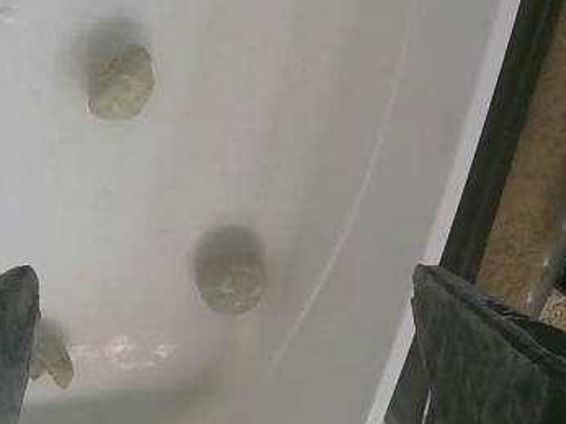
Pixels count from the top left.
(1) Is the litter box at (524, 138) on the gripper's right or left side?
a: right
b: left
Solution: a: right
